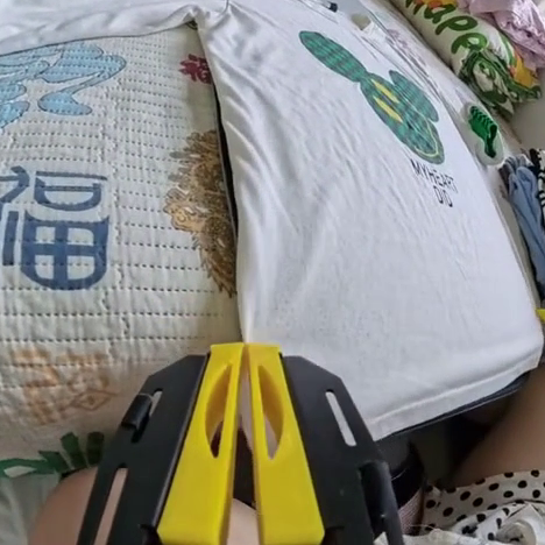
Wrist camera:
Along the viewing direction, how far away is pixel column 394, row 168? 569 millimetres
Tell me the distance from the camera to pixel column 11, row 349. 210 millimetres
distance from camera to pixel column 340, row 271? 392 millimetres
